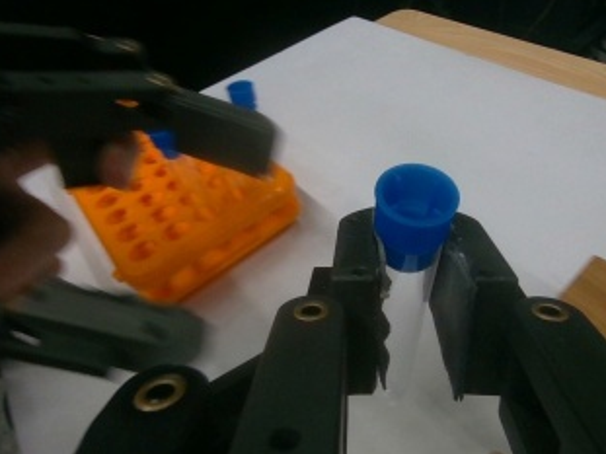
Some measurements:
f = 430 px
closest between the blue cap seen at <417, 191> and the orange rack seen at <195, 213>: blue cap
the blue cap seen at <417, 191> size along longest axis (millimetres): 19
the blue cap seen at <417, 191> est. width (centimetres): 1.3
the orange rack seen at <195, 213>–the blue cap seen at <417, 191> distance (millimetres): 242
